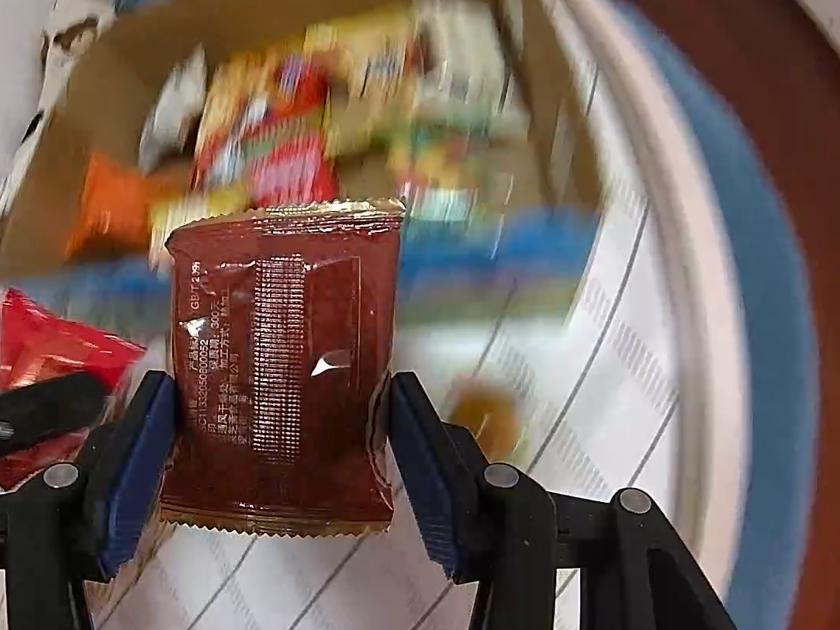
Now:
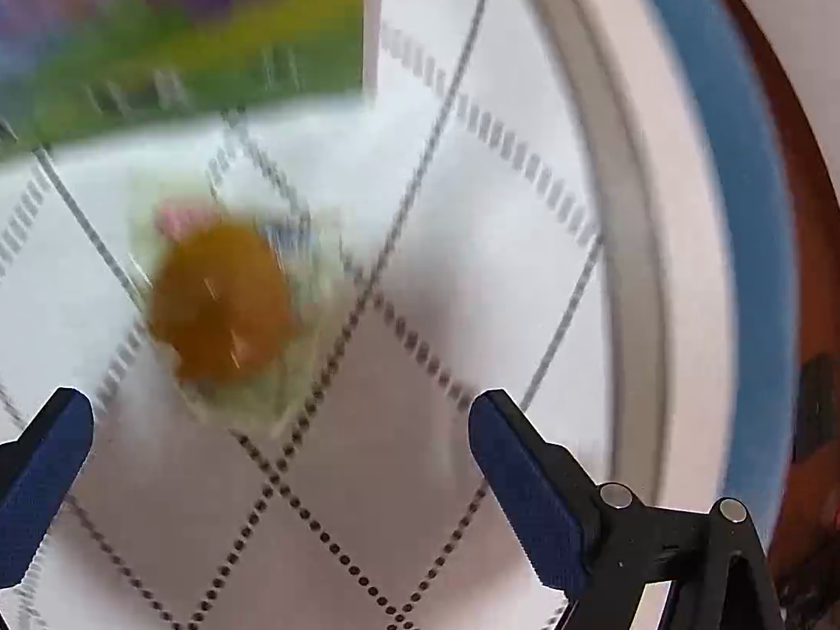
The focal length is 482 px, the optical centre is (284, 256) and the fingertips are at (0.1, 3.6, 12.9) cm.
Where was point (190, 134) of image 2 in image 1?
[470, 335]
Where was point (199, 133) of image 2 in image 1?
[476, 336]
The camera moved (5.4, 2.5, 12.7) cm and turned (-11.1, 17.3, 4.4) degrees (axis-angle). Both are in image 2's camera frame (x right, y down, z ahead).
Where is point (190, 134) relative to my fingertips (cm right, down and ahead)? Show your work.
Match in image 1: (470, 335)
Lens distortion: too large to triangulate
Depth: about 14.4 cm
Right of the camera: about -2.9 cm
Down from the camera: about -3.8 cm
Offset = (right, down, depth) - fingertips = (-2.9, -3.8, 14.4) - (0.1, 3.6, 12.9) = (-3.0, -7.4, 1.5) cm
Between the fingers? no
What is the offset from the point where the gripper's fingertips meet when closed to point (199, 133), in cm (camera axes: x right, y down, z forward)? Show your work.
Match in image 1: (476, 336)
Lens distortion: too large to triangulate
Depth: about 14.4 cm
Right of the camera = (x - centre x) * depth / focal length = (199 - 284) * 14.4 / 482 = -2.5 cm
Down from the camera = (y - centre y) * depth / focal length = (133 - 256) * 14.4 / 482 = -3.7 cm
Offset = (right, down, depth) - fingertips = (-2.5, -3.7, 14.4) - (0.1, 3.6, 12.9) = (-2.6, -7.3, 1.5) cm
Between the fingers? no
